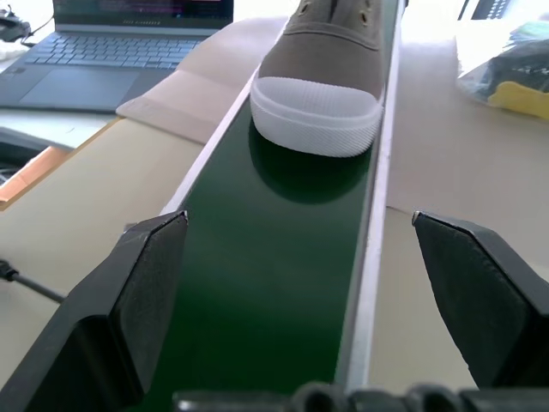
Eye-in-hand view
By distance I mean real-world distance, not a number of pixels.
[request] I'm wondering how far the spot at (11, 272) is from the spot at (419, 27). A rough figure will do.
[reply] 51 centimeters
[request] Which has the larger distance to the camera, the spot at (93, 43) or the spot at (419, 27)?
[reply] the spot at (93, 43)
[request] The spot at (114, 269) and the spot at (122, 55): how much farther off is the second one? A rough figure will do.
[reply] 48 centimeters
